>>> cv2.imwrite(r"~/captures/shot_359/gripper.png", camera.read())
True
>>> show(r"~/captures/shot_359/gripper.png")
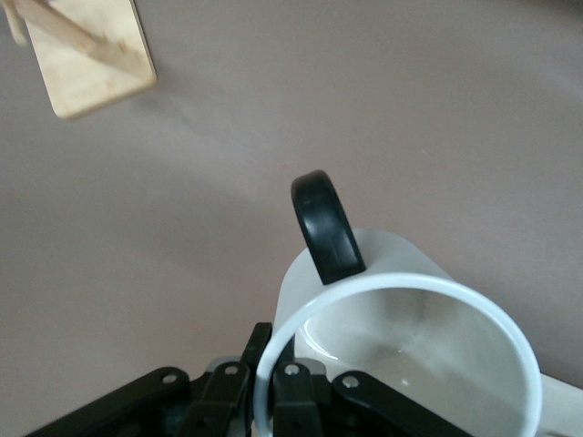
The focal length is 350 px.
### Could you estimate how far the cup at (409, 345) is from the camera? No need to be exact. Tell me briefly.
Close to 0.19 metres.

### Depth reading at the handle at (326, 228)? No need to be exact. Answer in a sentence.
I'd say 0.12 metres.

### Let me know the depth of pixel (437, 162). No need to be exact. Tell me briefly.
About 0.45 metres from the camera.

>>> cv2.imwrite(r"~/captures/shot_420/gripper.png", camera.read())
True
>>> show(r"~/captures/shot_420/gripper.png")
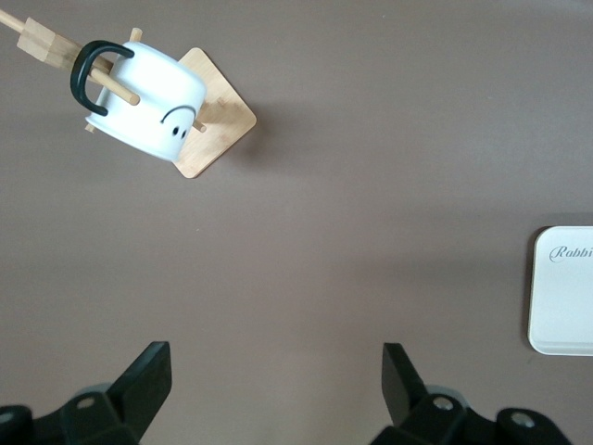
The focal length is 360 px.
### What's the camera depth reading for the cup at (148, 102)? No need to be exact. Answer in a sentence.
It's about 0.30 metres away.

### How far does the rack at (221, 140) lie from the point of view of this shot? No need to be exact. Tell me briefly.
Close to 0.61 metres.

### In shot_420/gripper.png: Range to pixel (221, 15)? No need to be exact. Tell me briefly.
Depth: 0.59 metres.

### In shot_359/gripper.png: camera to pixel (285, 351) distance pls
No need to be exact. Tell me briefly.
Around 0.13 metres.

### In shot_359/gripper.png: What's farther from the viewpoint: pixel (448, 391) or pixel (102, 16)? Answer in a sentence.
I'd go with pixel (102, 16).

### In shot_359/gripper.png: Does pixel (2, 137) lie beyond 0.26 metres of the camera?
yes

